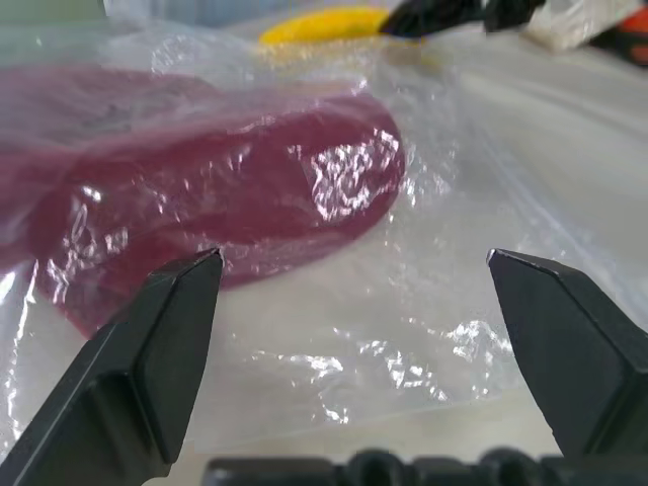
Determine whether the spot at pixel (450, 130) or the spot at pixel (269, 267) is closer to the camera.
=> spot at pixel (269, 267)
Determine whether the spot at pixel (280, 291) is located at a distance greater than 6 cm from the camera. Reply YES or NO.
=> YES.
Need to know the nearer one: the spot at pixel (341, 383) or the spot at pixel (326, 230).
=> spot at pixel (341, 383)
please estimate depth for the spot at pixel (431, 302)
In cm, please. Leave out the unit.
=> 14.2
